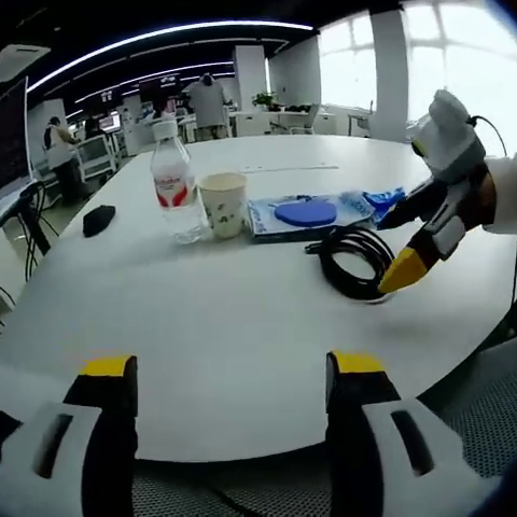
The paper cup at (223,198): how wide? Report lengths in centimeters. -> roughly 5.5cm
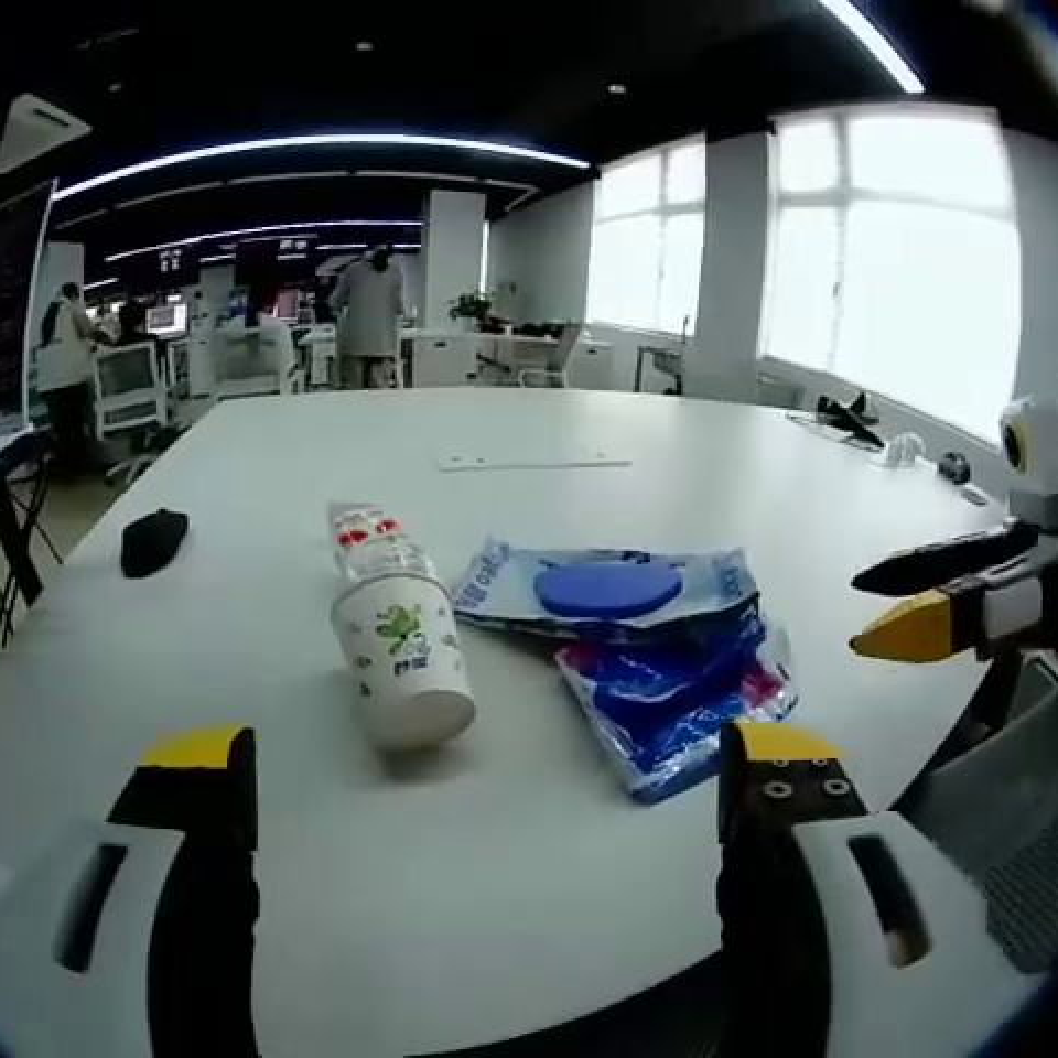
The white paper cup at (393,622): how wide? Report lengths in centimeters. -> roughly 5.3cm
